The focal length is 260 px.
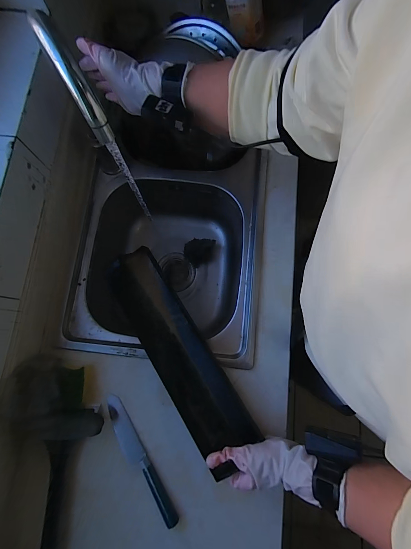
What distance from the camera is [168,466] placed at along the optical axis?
19.18 inches

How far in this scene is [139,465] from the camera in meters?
0.470

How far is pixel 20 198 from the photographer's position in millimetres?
482

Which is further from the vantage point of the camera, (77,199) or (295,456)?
(77,199)

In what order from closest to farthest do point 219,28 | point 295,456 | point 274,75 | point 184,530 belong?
point 274,75
point 295,456
point 184,530
point 219,28

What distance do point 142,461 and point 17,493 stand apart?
24.3 centimetres

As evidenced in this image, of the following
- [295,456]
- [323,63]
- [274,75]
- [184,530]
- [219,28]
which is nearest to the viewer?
[323,63]

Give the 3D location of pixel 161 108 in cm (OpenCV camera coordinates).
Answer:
(-6.5, -24.4, 38.9)

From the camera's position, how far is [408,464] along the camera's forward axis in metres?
0.215

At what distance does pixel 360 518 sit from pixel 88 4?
3.238ft

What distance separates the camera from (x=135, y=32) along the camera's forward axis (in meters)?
0.627

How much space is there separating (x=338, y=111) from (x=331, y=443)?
1.337 ft

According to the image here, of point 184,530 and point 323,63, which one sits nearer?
point 323,63

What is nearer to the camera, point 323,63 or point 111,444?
point 323,63

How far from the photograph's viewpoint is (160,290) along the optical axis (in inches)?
20.39

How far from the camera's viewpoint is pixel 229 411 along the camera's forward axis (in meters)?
0.455

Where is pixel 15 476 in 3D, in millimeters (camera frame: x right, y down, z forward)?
(-349, 369, 485)

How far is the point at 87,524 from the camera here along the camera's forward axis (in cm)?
46.6

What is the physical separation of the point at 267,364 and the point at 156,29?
0.816 meters

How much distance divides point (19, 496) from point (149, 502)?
0.242 m

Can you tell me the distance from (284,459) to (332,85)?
1.551 feet

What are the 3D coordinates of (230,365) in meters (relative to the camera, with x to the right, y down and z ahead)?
(0.046, 0.172, 0.498)

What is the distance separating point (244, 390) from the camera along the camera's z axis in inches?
18.80
